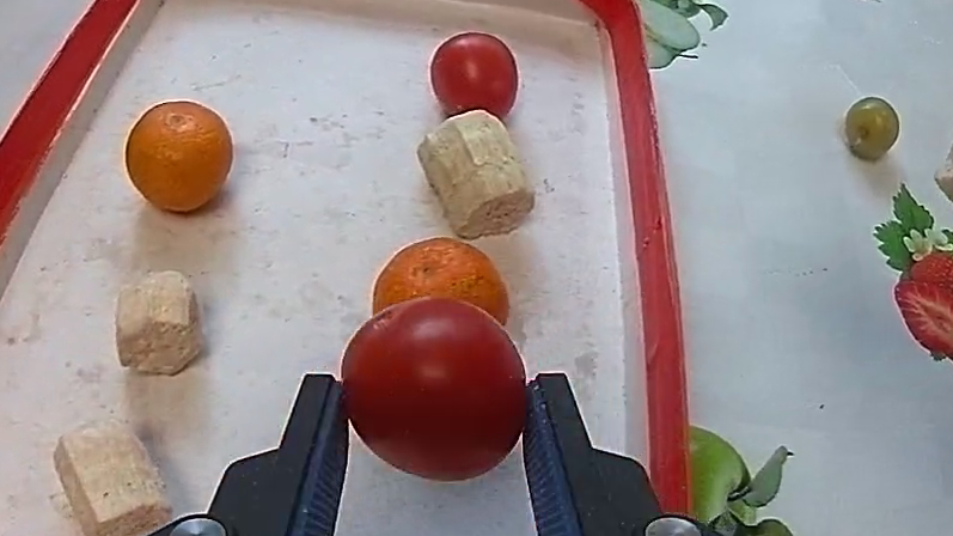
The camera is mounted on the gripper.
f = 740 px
Q1. If fog creeps into the image from the top edge, which of the beige chunk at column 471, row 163 or the red tomato at column 432, row 373 is swallowed first?
A1. The beige chunk.

Q2. Does the red tomato at column 432, row 373 fall short of being as close to the camera as the beige chunk?
A2. No.

Q3. Moving straight at a fixed speed, which of the red tomato at column 432, row 373 or the beige chunk would take the camera fewer seconds to touch?
A3. The red tomato.

